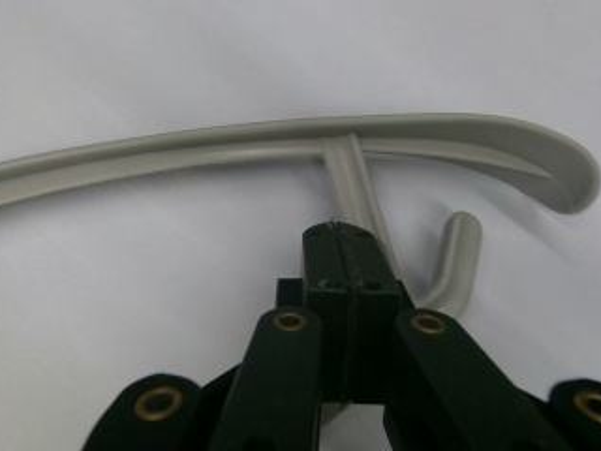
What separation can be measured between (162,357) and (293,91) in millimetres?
91

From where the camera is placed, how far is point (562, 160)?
0.358ft

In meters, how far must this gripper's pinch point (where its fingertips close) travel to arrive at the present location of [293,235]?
0.012

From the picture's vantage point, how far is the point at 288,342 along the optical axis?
2.53 inches

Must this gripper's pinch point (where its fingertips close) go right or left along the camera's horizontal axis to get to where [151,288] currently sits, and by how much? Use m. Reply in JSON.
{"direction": "left", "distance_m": 0.047}

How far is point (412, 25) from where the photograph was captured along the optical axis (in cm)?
15.3

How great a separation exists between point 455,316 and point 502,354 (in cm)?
3.3

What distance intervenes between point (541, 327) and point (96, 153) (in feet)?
0.462

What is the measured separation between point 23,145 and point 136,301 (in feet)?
0.183

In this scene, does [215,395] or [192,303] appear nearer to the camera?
[215,395]

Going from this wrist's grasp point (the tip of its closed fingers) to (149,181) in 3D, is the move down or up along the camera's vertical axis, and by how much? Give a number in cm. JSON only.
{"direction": "up", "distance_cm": 1.9}

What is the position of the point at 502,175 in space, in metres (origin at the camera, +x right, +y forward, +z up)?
(0.062, 0.126, 0.015)

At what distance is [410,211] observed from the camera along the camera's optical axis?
5.08 inches

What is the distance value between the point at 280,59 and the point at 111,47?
0.054 metres

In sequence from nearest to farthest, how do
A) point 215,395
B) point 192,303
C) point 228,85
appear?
point 215,395 < point 192,303 < point 228,85

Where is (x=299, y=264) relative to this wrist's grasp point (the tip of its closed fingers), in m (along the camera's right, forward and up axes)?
(-0.007, 0.004, -0.004)

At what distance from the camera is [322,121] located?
0.099 metres

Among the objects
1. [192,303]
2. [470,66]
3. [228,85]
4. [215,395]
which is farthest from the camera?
[470,66]

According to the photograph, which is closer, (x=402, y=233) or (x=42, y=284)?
(x=42, y=284)

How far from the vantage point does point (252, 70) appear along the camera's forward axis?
0.441 ft

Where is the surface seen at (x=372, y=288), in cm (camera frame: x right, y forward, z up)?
(1.3, 7.4, -1.1)

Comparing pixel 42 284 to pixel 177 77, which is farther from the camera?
pixel 177 77

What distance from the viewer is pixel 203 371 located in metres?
0.104

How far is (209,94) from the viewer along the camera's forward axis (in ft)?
0.423

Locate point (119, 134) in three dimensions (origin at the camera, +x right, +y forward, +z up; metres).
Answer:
(-0.054, 0.120, 0.027)

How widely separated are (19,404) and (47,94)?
8.5 cm

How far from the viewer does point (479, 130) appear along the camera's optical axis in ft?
0.366
